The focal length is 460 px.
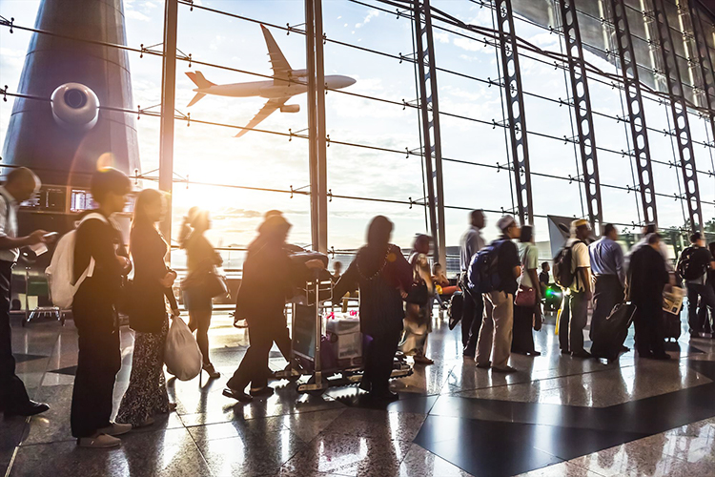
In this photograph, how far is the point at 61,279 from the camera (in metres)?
1.99

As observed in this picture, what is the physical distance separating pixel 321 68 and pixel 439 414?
700cm

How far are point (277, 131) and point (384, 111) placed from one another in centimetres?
240

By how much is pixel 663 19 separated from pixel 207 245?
16.9m

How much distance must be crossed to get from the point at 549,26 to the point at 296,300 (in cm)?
1192

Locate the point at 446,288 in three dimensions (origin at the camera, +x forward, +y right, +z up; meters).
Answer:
(9.06, 1.75, -0.98)

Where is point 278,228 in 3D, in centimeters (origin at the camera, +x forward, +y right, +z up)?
(297, -51, 6)

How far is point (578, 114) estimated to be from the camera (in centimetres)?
1164

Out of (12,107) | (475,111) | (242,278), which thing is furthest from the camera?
(475,111)

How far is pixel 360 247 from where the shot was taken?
2.97 metres

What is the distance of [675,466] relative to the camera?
6.08ft

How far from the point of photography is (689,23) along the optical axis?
15.5m

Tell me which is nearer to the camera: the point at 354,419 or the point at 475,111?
the point at 354,419

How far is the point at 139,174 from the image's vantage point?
6727 millimetres

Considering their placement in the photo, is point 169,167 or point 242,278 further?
point 169,167

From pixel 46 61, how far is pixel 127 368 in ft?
17.1

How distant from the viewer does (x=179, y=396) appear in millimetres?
2916

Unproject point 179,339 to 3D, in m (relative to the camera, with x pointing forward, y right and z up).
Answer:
(2.53, -0.97, -0.55)

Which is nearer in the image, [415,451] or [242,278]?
[415,451]

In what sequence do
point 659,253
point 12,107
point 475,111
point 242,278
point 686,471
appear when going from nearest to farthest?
point 686,471 → point 242,278 → point 659,253 → point 12,107 → point 475,111

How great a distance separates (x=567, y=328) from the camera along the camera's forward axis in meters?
4.69

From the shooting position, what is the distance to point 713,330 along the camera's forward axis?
5820 millimetres

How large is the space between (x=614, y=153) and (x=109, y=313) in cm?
1298
